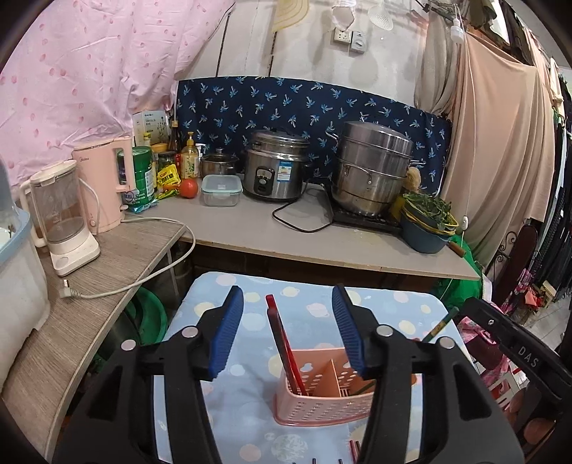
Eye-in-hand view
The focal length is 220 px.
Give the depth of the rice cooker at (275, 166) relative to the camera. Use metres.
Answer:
0.763
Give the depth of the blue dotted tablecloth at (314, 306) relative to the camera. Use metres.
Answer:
0.469
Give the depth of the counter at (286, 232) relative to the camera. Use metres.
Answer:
0.671
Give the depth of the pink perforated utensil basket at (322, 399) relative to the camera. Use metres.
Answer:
0.169
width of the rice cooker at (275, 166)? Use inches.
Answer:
9.0
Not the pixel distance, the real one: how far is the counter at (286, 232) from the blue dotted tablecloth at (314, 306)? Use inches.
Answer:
10.6
